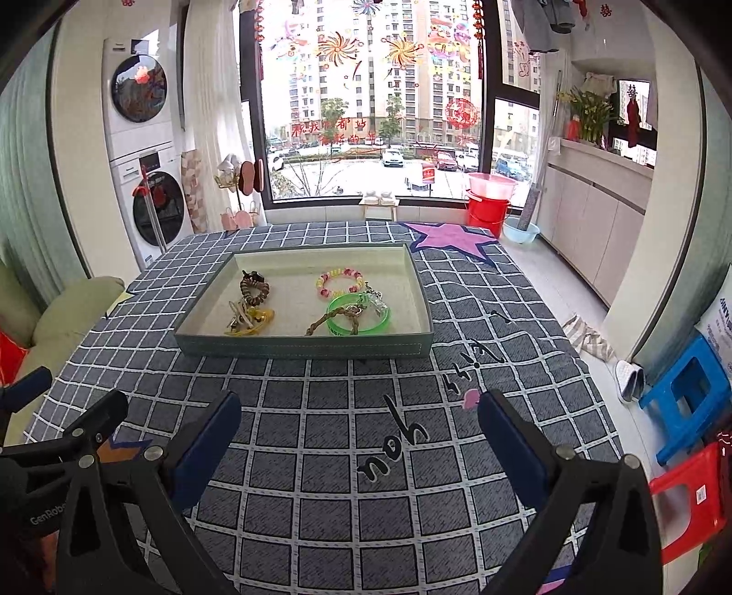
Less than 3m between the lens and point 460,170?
Yes.
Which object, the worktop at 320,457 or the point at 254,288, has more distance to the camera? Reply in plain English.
The point at 254,288 lies farther out.
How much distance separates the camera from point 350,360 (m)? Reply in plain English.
Its depth is about 0.291m.
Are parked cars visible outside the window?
Yes, they are.
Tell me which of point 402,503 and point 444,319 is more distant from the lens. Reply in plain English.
Point 444,319 is further.
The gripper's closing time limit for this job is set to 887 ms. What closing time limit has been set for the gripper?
887 ms
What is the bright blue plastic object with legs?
It is a stool.
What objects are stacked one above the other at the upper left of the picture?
Two white laundry machines
